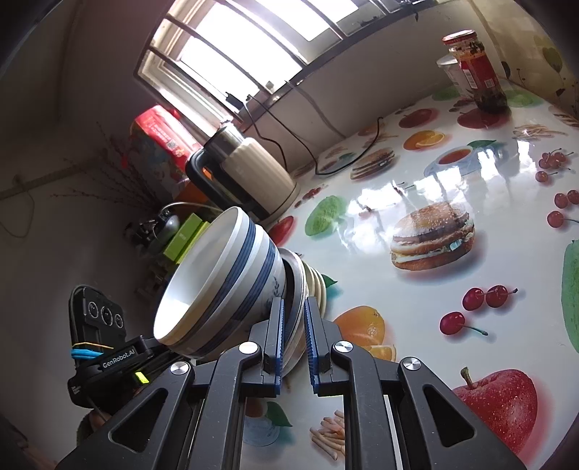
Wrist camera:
Input: the depth at the point at x=304, y=112 (mm)? Leave out the unit.
Output: 545
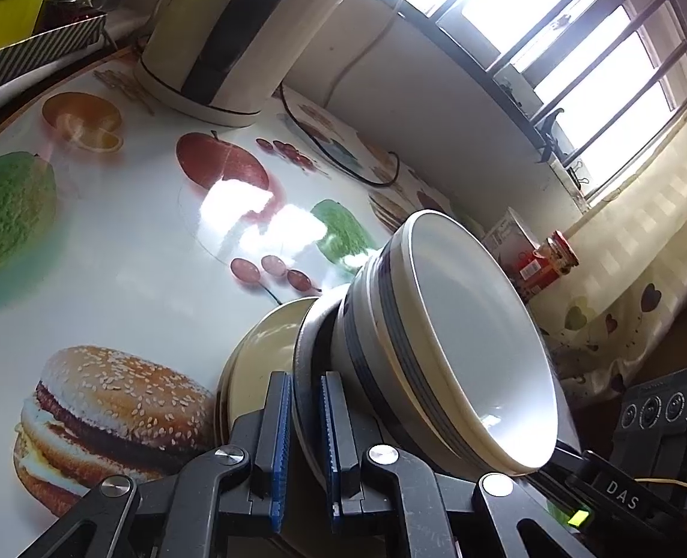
Input: the depth at the point at x=516, y=279 (mm)? Leave out the unit.
Output: 539
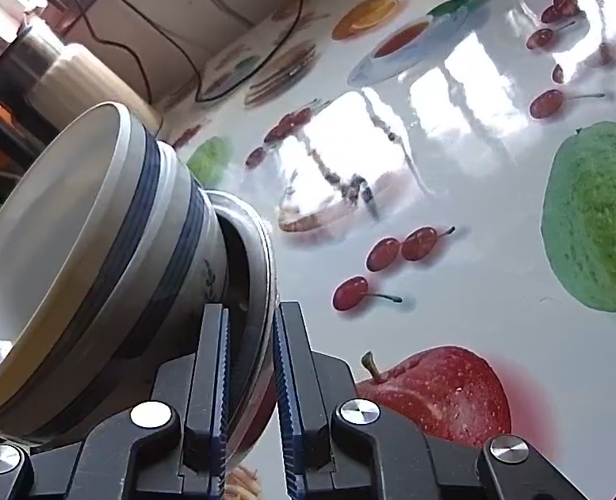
Input: the depth at the point at x=150, y=267 (mm)? Leave out the unit.
Output: 107
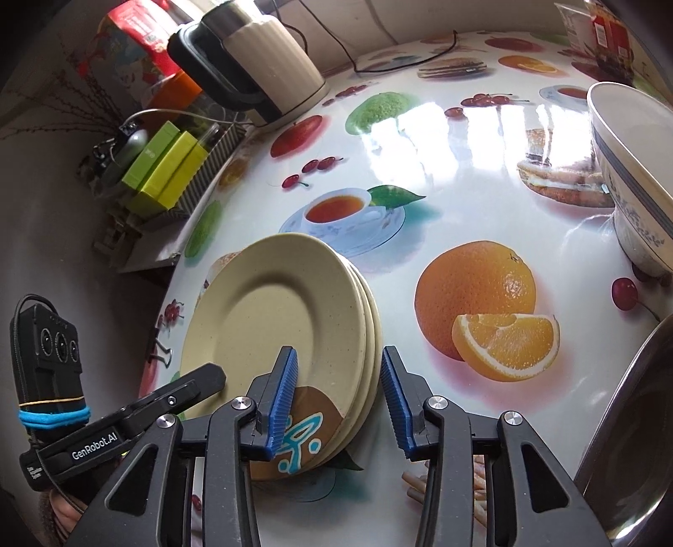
Input: the depth at the point at x=405, y=157 (mm)? Leave out the unit.
Output: 179
